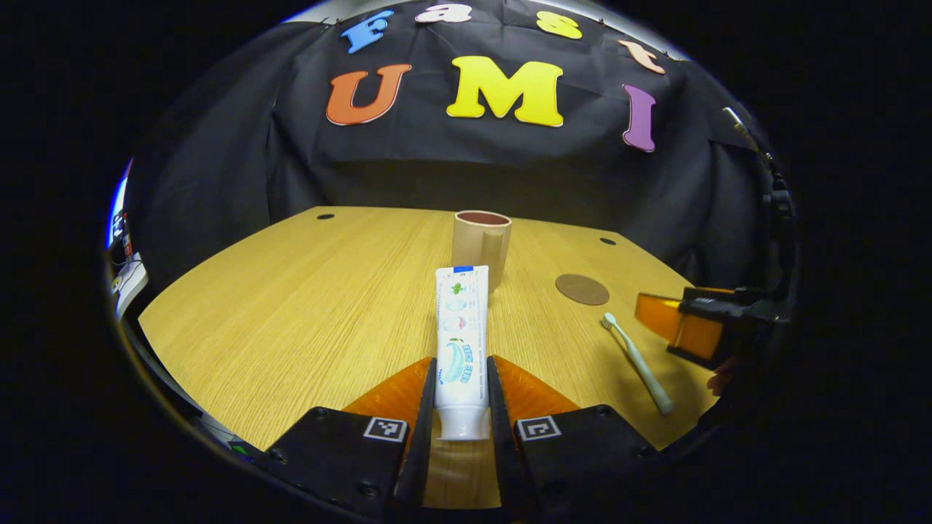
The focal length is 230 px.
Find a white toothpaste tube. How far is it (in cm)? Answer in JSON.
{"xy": [461, 397], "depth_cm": 10.3}
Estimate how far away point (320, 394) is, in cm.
12.6
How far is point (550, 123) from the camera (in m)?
0.470
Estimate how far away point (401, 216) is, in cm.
55.3
